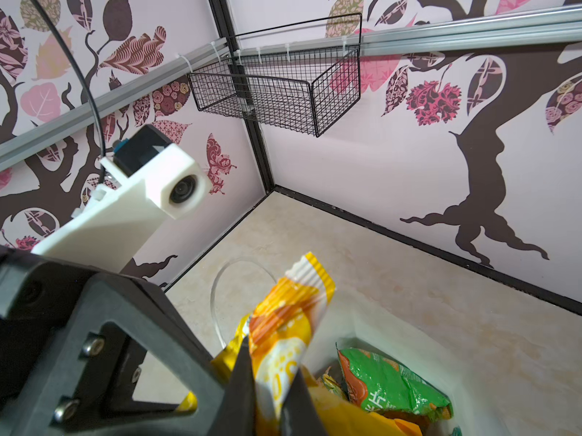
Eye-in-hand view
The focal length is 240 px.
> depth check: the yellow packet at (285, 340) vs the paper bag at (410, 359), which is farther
the paper bag
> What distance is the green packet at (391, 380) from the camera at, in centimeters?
31.9 cm
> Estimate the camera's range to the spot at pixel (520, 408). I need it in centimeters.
41.3 cm
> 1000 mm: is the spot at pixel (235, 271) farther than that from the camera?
nope
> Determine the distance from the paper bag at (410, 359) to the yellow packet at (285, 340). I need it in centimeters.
29.9 cm
